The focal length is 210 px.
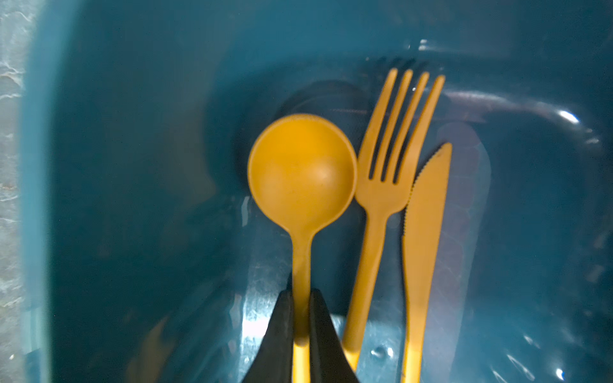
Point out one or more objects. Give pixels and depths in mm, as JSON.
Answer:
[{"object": "fork", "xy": [388, 172], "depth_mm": 85}, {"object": "knife", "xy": [425, 225], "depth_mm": 86}, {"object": "round-bowled orange spoon", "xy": [302, 172], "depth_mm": 79}]

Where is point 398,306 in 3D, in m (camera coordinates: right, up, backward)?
(0.042, -0.050, -0.092)

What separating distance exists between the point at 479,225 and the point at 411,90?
2.22 inches

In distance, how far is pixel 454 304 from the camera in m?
0.09

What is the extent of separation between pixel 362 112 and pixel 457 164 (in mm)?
41

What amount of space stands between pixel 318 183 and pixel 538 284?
0.306ft

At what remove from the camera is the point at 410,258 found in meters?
0.09

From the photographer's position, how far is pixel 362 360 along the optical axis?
0.319 feet

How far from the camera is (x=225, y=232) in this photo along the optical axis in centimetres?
8.4

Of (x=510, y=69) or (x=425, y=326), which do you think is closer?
(x=510, y=69)

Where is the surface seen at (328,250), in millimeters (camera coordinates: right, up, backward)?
(12, -27, -93)

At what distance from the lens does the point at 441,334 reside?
91mm

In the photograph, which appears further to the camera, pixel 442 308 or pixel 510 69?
pixel 442 308

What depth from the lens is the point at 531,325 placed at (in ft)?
0.28

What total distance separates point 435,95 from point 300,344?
3.83 inches

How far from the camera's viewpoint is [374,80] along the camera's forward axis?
0.261 feet

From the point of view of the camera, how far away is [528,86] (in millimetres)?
70
